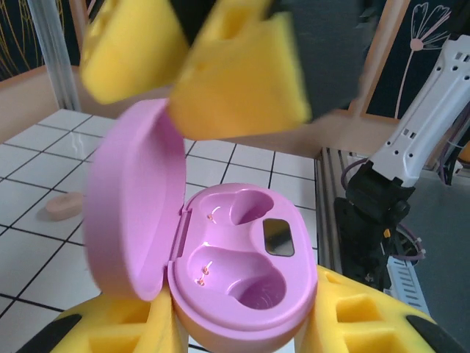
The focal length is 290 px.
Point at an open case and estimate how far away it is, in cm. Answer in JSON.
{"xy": [242, 279], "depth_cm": 7.8}
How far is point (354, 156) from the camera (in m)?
0.76
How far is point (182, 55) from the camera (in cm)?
14.8
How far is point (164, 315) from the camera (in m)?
0.06
